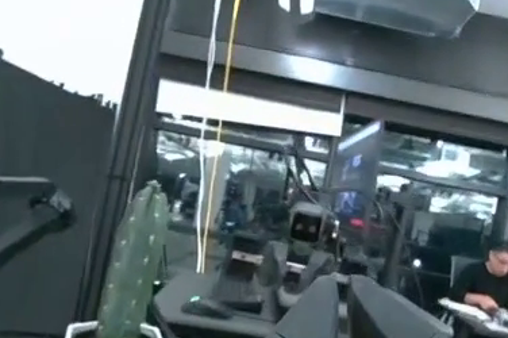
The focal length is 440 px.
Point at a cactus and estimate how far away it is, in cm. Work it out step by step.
Pixel: (133, 273)
Edges: (111, 260), (161, 271)
Apparent span = √((161 − 111)² + (271 − 260)²) = 51 px
Real span ≈ 7.0 cm
Depth = focal length × real span / apparent span = 440 × 7.0 / 51 = 60.4 cm
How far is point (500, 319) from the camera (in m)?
2.470
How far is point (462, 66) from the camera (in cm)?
360.0
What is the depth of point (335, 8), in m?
3.363
